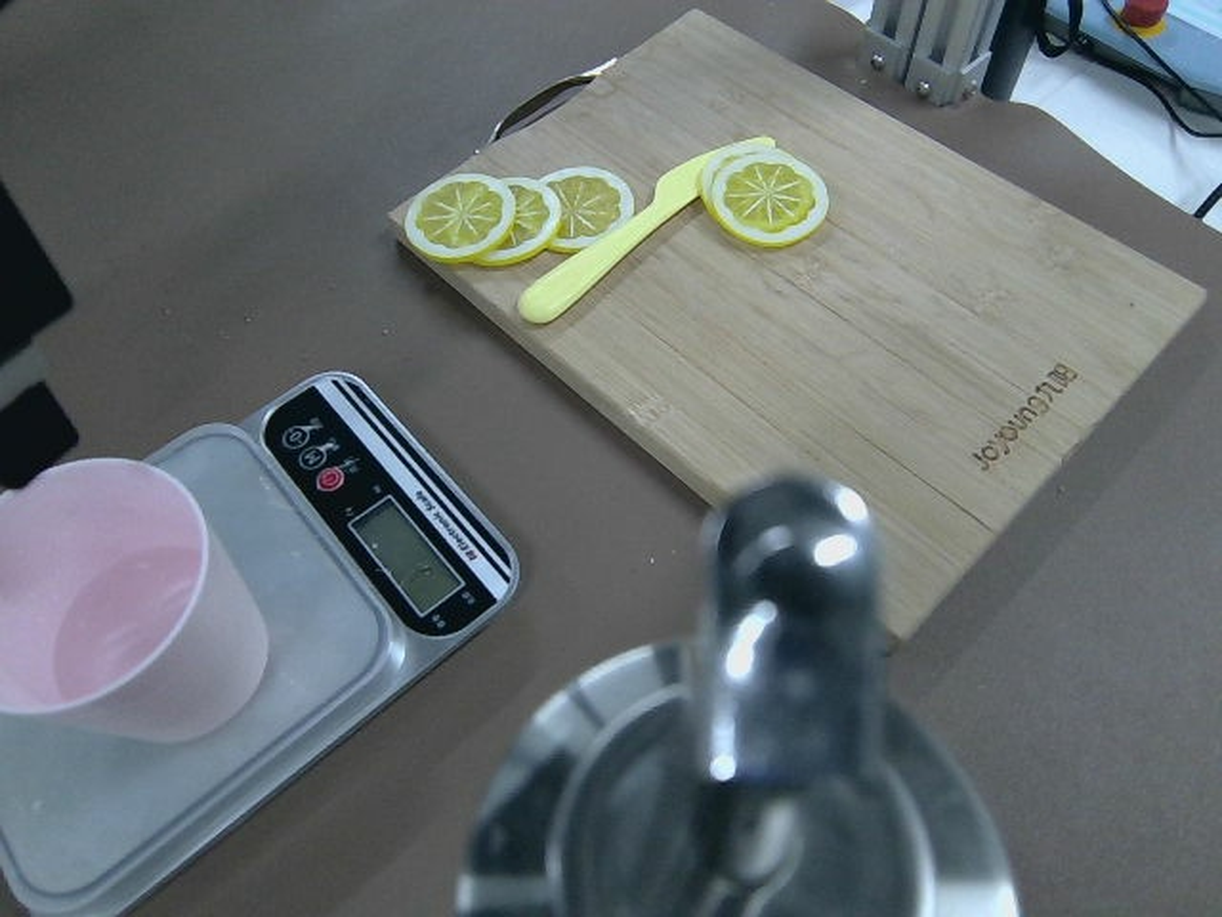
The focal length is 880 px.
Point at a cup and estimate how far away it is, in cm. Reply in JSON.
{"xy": [134, 631], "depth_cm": 30.8}
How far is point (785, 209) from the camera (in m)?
0.439
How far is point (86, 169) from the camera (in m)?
0.518
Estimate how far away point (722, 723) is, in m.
0.190
